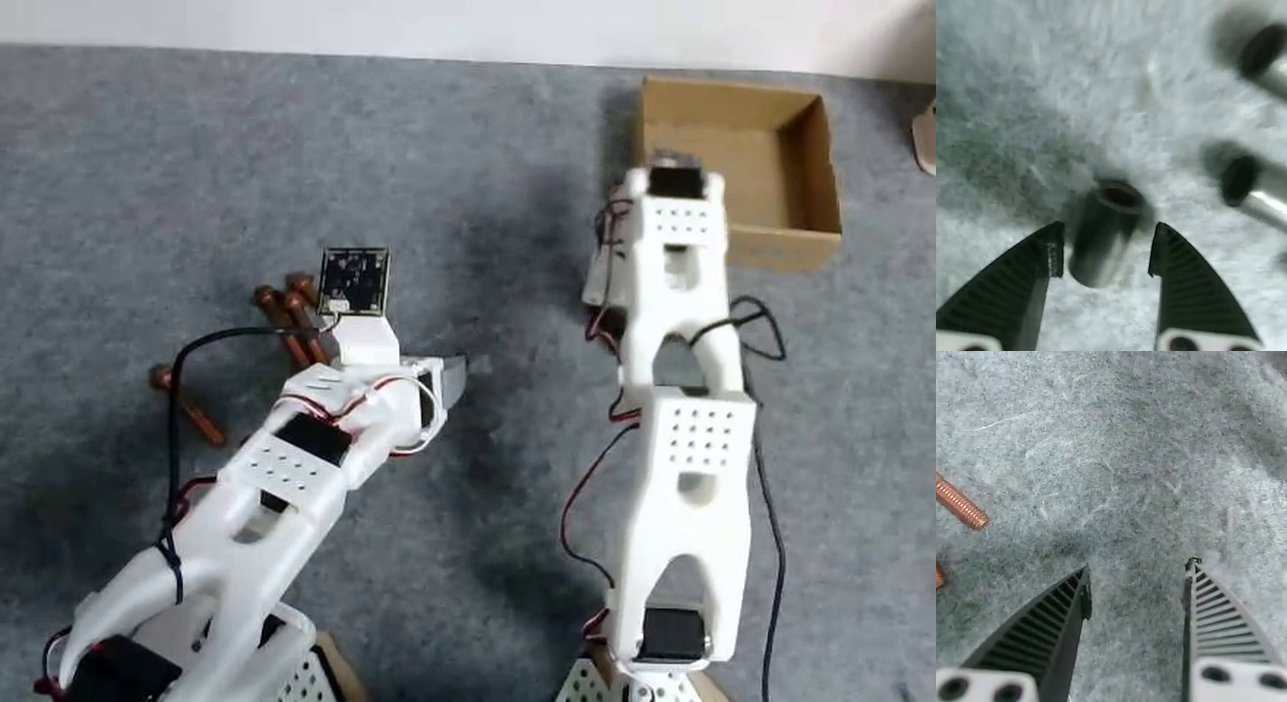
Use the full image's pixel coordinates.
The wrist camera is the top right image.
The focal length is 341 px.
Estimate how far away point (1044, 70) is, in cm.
11.6
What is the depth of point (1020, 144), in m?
0.13
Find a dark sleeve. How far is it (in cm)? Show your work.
Position in the image: (1103, 236)
Edge pixels: (1083, 283), (1123, 182)
Size in the image = sqrt((1123 - 1083)**2 + (283 - 182)**2) = 109 px
Physical size ~ 4.0 cm
Distance = focal length * physical size / size in the image = 341 * 4.0 / 109 = 12.5 cm
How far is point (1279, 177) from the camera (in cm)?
11.8
